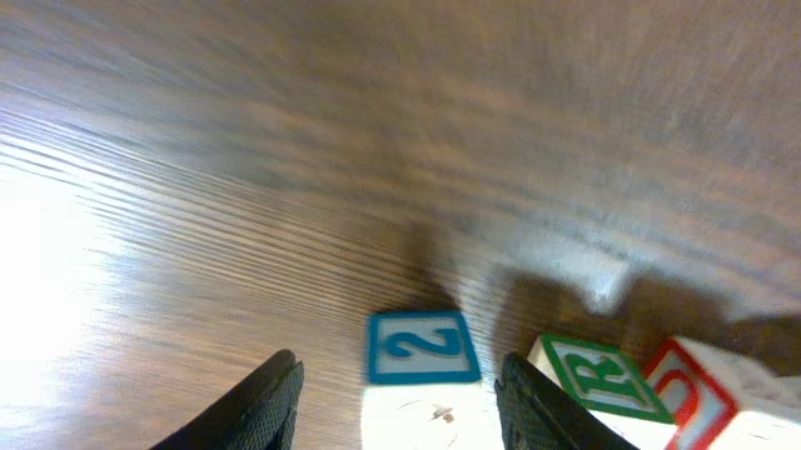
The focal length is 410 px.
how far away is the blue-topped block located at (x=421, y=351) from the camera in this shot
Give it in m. 0.107
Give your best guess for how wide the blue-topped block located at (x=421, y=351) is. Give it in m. 0.028
